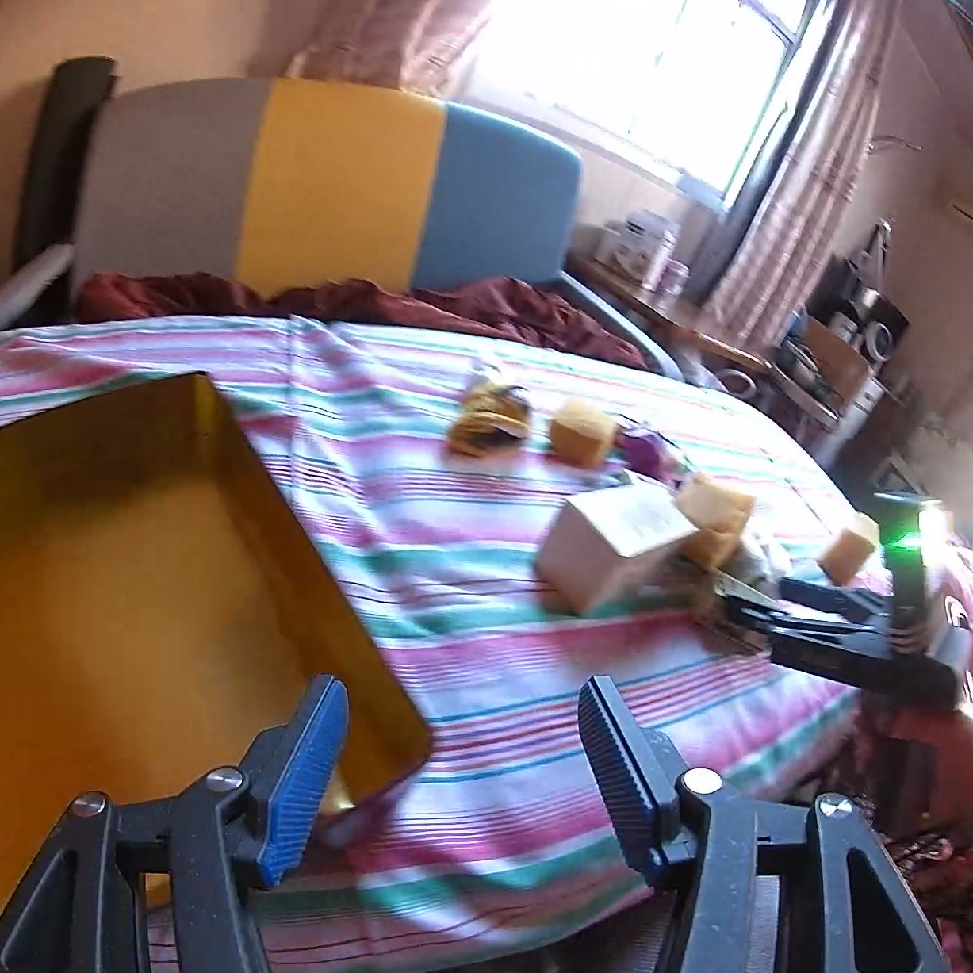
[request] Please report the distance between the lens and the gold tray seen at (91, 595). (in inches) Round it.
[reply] I'd estimate 8in.
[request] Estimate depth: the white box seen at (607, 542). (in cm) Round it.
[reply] The depth is 26cm.
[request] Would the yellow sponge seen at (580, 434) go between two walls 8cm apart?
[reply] yes
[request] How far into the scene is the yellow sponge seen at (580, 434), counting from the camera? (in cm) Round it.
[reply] The depth is 40cm.
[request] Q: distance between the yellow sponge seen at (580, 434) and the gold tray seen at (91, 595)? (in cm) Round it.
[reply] Straight line: 38cm.
